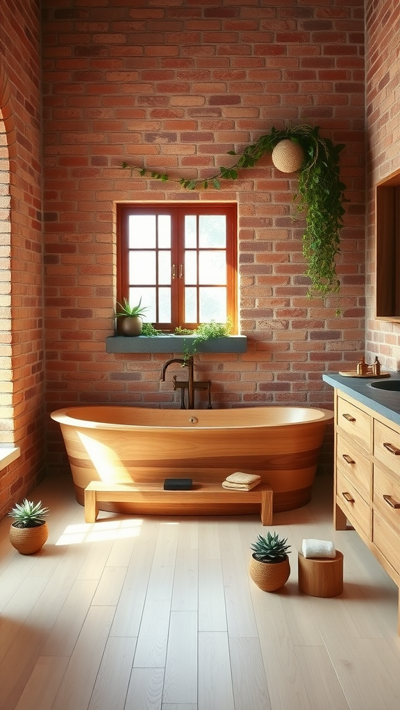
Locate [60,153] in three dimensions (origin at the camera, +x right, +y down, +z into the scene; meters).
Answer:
(-1.02, -1.48, 4.84)

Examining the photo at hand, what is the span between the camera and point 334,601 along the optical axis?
2.86 meters

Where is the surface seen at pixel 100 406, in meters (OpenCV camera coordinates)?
(-0.72, 0.37, 4.74)

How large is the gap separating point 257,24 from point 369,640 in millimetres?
4163

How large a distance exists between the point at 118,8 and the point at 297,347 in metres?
2.80

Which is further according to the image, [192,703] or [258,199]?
[258,199]

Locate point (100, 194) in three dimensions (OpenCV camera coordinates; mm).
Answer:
(-737, -1189, 4863)

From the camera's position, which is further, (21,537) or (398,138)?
(398,138)

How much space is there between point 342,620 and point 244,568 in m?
0.67

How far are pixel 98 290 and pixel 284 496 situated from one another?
80.1 inches

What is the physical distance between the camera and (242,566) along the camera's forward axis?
3264 millimetres

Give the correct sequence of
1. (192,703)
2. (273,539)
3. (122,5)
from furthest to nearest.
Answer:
(122,5), (273,539), (192,703)

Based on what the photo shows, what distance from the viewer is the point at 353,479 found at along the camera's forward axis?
11.0 feet

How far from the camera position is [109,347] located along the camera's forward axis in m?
4.86

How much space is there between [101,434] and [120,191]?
189 centimetres

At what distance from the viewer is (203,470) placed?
4059 millimetres

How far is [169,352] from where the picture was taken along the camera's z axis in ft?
16.0

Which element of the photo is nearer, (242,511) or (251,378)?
(242,511)

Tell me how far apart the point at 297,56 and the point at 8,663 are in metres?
4.32

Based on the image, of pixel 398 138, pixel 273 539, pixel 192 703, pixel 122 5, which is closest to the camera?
pixel 192 703

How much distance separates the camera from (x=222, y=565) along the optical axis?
3281 mm

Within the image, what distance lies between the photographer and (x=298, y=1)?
15.6ft

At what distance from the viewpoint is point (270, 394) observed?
4918mm
